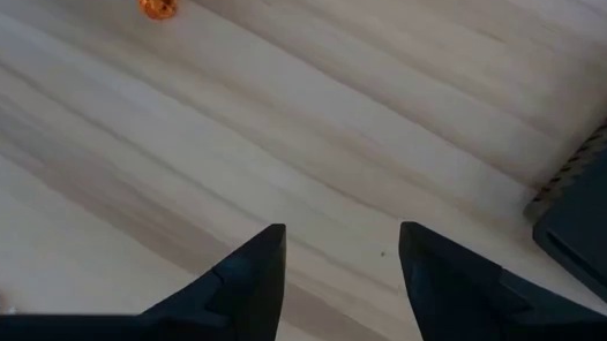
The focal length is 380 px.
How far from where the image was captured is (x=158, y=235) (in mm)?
229

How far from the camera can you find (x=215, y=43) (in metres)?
0.22

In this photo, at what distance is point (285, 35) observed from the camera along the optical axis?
21.8cm

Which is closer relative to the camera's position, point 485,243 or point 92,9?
point 485,243

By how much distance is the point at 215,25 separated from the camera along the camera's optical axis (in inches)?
8.79

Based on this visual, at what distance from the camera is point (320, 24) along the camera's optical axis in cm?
21.6

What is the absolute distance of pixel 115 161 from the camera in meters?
0.23

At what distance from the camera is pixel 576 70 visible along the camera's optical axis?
7.84 inches

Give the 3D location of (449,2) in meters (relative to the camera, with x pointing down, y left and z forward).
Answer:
(-0.093, -0.081, 0.207)

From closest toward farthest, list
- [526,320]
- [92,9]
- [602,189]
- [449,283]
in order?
[526,320] → [449,283] → [602,189] → [92,9]

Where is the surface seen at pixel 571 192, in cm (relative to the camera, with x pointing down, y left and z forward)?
(1.0, -11.6, 15.9)

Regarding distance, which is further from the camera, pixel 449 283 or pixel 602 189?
pixel 602 189

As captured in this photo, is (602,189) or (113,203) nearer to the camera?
(602,189)

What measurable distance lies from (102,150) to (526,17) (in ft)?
0.85

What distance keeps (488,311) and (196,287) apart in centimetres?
5.1

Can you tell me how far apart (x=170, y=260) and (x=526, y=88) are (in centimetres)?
22.9

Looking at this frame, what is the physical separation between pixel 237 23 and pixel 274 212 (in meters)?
0.11

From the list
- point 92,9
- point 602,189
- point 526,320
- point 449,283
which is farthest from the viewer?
point 92,9

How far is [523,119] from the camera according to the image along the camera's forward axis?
0.666 feet

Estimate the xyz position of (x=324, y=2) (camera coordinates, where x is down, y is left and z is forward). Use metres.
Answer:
(-0.096, -0.012, 0.215)

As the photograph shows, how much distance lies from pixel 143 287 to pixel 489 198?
0.21m

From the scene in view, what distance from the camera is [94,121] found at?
0.23 m

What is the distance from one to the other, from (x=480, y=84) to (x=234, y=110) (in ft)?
0.46
